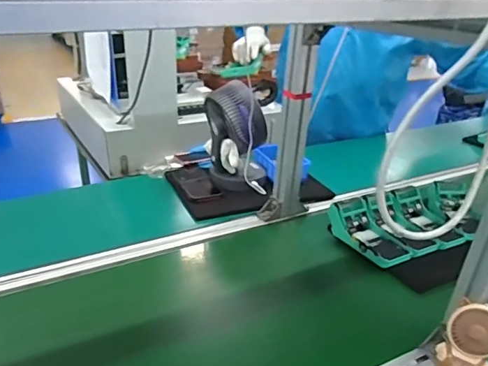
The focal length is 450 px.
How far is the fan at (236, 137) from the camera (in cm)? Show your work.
Edge pixels: (233, 80), (242, 191)
True span ≈ 24.8 cm
Apparent span = √((242 - 233)² + (191 - 80)²) = 111 px
Distance = focal length · true span / apparent span = 450 · 24.8 / 111 = 100.5 cm
